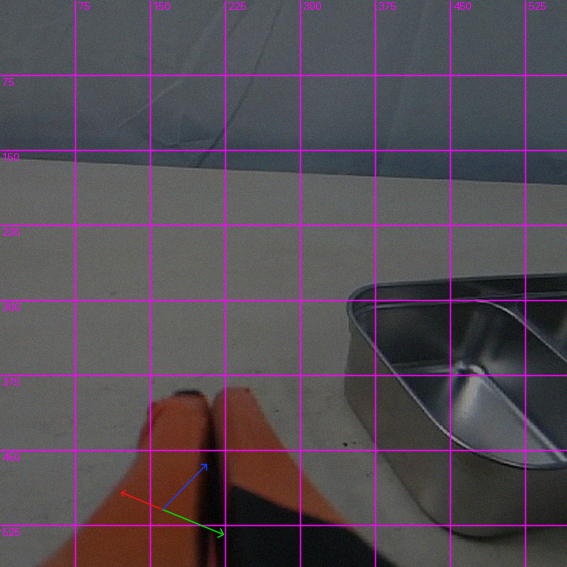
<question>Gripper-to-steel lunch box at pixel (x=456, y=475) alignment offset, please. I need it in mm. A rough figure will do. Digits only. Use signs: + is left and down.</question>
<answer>[-115, 133]</answer>
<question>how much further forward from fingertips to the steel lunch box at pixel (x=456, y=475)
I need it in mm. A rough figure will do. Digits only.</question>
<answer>163</answer>
